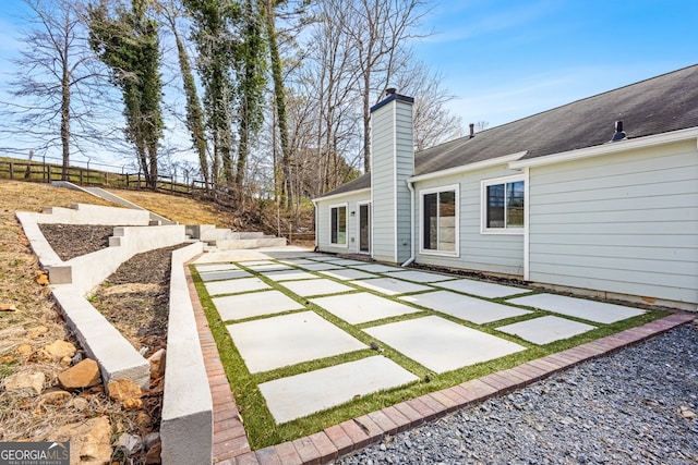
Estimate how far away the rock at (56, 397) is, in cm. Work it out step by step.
Endpoints: (41, 396), (72, 396)
Physical size ≈ 15.9 cm
Size in pixels = 72 - 41 = 31 px
Focal length ≈ 310 px
Depth = focal length × physical size / size in pixels = 310 × 15.9 / 31 = 159.0 cm
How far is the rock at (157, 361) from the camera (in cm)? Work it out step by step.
Endpoints: (157, 350), (157, 377)
Physical size ≈ 18.8 cm
Size in pixels = 377 - 350 = 27 px
Depth = focal length × physical size / size in pixels = 310 × 18.8 / 27 = 215.9 cm
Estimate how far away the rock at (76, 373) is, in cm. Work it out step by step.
Endpoints: (61, 386), (98, 366)
Physical size ≈ 23.6 cm
Size in pixels = √((98 - 61)² + (386 - 366)²) = 42 px
Depth = focal length × physical size / size in pixels = 310 × 23.6 / 42 = 174.2 cm
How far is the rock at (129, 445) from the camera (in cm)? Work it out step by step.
Endpoints: (115, 444), (142, 444)
Physical size ≈ 12.6 cm
Size in pixels = 142 - 115 = 27 px
Depth = focal length × physical size / size in pixels = 310 × 12.6 / 27 = 144.7 cm
